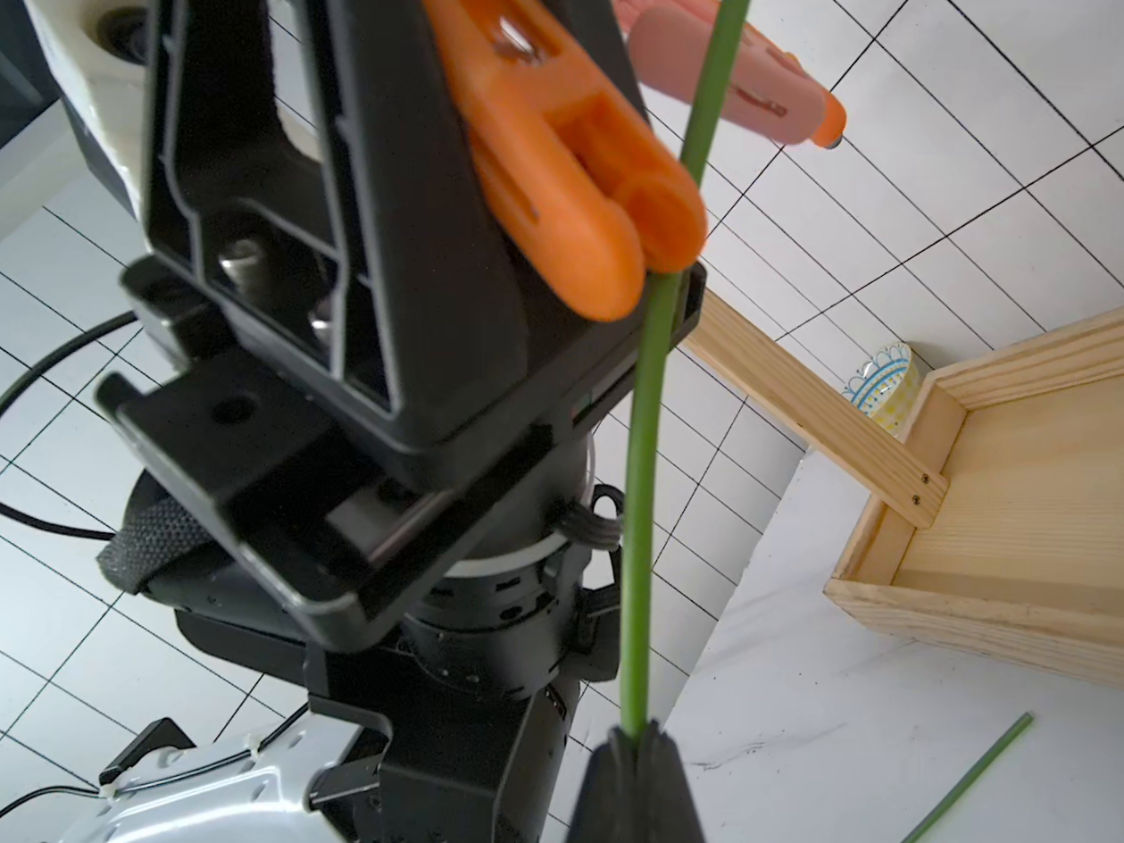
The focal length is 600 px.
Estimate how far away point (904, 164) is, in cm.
51.4
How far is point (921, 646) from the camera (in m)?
0.471
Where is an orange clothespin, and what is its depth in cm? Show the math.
Position in the image: (595, 201)
Opposite edges: (470, 140), (581, 48)
Span in pixels = sqrt((581 - 470)**2 + (140 - 48)**2) = 144 px
True span ~ 1.8 cm
Distance from the camera = focal length * true span / span in pixels = 600 * 1.8 / 144 = 7.5 cm
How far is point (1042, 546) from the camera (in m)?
0.420
